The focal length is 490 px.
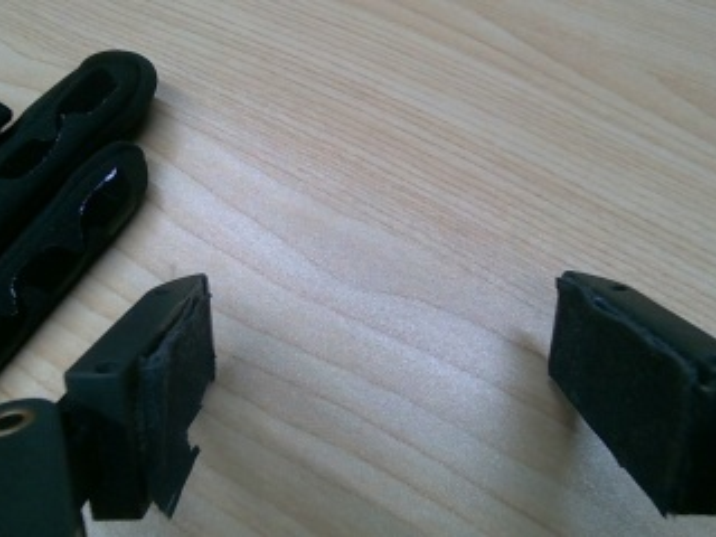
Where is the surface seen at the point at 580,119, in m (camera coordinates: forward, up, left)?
(0.145, 0.044, -0.065)

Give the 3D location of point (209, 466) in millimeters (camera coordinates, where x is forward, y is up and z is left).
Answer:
(95, -39, 29)

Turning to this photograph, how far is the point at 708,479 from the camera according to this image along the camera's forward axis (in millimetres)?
63

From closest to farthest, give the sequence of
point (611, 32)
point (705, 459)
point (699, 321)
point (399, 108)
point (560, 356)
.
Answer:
1. point (705, 459)
2. point (560, 356)
3. point (699, 321)
4. point (399, 108)
5. point (611, 32)

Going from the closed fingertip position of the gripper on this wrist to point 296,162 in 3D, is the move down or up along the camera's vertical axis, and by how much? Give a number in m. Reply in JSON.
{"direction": "up", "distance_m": 0.036}

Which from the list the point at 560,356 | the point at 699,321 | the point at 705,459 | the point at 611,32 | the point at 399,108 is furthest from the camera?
the point at 611,32

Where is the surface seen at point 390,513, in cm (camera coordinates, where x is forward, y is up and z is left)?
(9.2, -4.7, -0.6)

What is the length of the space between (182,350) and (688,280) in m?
0.116

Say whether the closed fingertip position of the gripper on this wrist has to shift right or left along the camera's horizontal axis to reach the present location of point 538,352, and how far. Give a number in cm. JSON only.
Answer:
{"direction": "right", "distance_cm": 3.5}

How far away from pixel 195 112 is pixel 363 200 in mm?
59

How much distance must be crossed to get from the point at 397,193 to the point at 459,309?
3.6cm

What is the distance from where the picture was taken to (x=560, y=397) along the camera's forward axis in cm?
10.4

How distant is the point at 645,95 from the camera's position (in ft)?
0.497

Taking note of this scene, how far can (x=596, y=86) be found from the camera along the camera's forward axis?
0.501 feet

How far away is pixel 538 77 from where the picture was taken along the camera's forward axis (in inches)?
6.07

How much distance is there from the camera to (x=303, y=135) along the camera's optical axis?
0.455 ft

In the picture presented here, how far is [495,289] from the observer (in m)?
0.117

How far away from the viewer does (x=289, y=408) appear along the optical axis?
10.1 centimetres

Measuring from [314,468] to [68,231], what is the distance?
0.247ft

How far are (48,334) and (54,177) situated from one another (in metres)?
0.037

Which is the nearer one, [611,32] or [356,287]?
[356,287]

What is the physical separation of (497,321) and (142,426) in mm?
79

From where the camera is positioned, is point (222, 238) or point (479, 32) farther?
point (479, 32)

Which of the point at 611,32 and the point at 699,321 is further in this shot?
the point at 611,32

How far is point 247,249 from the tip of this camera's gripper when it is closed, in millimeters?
34

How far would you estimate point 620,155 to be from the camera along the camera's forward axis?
13.9 centimetres

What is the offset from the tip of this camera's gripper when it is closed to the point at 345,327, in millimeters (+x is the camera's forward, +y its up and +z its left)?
(-2, -7, 7)
